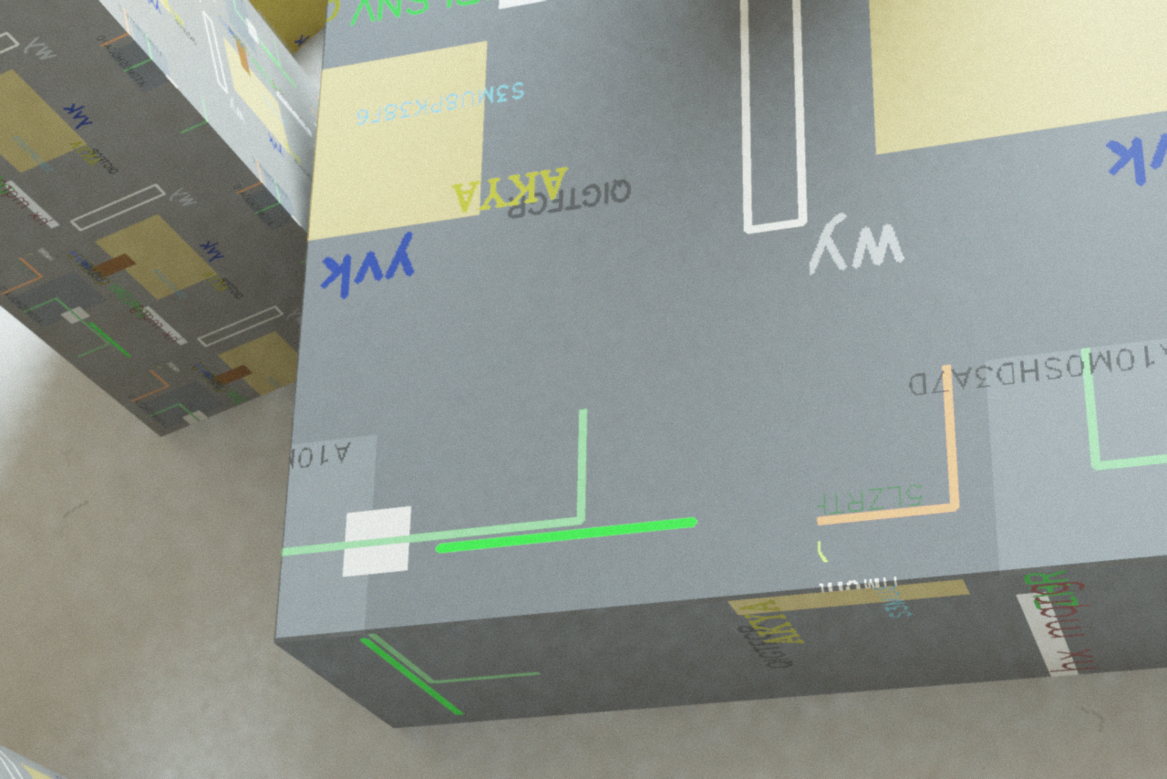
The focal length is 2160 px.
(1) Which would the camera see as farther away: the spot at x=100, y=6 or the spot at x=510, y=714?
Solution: spot at x=510, y=714
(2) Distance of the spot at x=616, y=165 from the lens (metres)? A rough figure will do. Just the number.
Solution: 0.47
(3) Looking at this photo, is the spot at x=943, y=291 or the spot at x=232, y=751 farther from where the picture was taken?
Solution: spot at x=232, y=751
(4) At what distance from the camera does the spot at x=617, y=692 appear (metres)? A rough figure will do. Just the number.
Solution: 0.47
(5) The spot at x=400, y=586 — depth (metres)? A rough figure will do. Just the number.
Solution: 0.44
